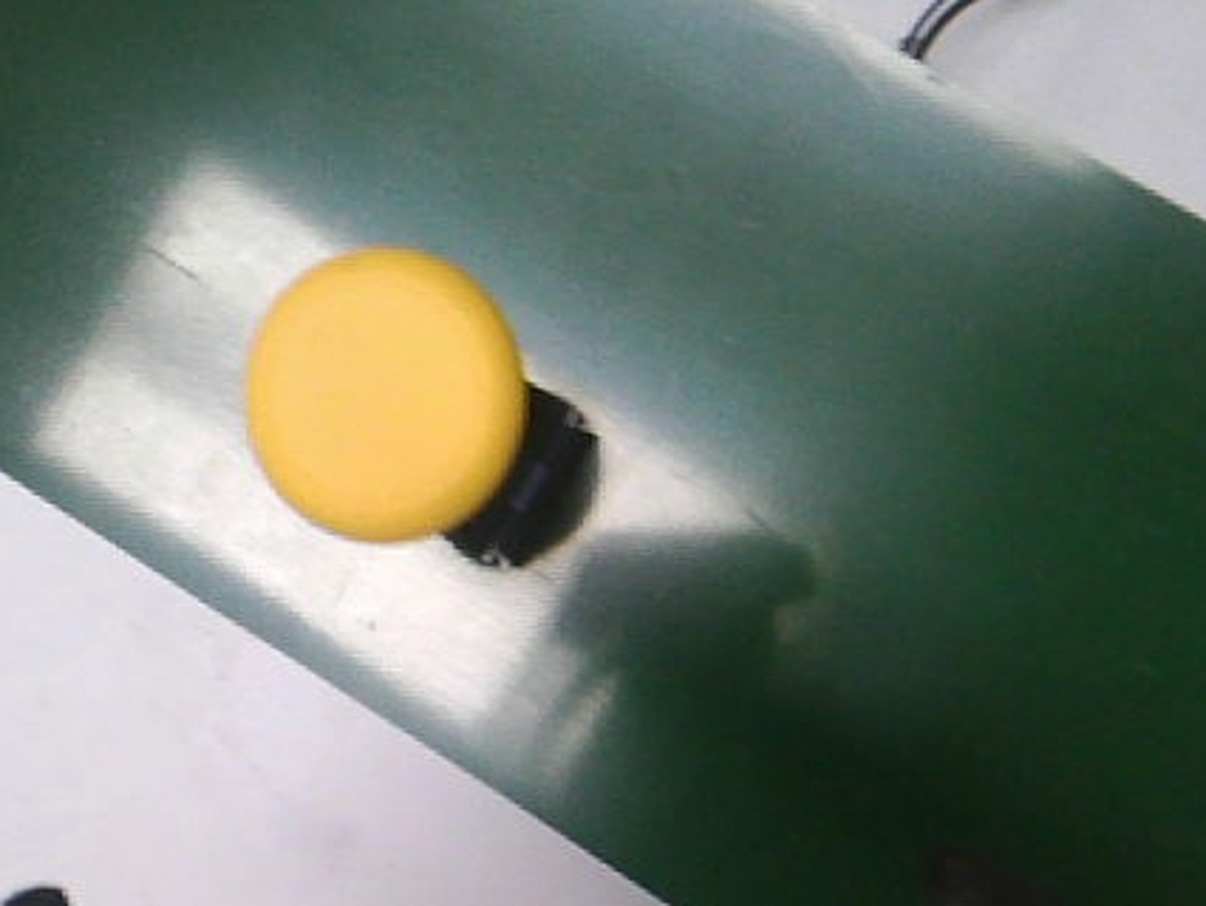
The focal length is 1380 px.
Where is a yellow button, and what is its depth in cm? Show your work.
Location: (383, 369)
Endpoints: (386, 250), (386, 539)
Apparent span = 539 - 250 = 289 px
Physical span: about 2.9 cm
Distance = focal length * physical span / apparent span = 1380 * 2.9 / 289 = 13.8 cm
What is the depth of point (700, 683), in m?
0.236
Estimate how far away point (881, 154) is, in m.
0.229
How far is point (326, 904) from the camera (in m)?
0.320
